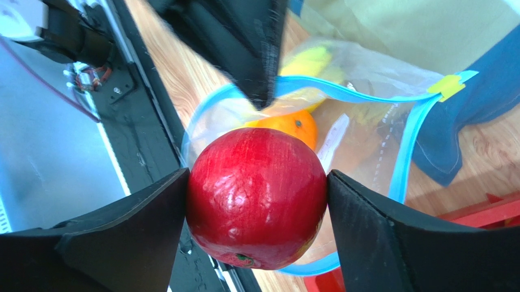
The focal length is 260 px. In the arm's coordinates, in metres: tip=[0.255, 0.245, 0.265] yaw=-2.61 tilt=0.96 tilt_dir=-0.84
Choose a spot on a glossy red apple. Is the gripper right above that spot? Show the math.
Glossy red apple: at (256, 198)
Spot straight below the gripper: (255, 175)
Gap right in the picture ≈ 0.013 m
Gap up in the picture ≈ -0.007 m
Picture right, in the arm's axes = (cos(yaw), sin(yaw)) = (cos(-2.61), sin(-2.61)) = (-0.862, -0.507)
Picture up, in the arm's axes = (-sin(yaw), cos(yaw)) = (0.507, -0.862)
Move = gap right * picture right + gap up * picture up = 0.013 * (-0.862, -0.507) + (-0.007) * (0.507, -0.862) = (-0.015, -0.001) m
Target = tip + move = (0.255, 0.245) + (-0.015, -0.001) = (0.240, 0.244) m
Distance to move = sqrt((-0.015)^2 + (-0.001)^2) = 0.015 m
Lined up (within 0.02 m)? 0.015 < 0.02, so yes
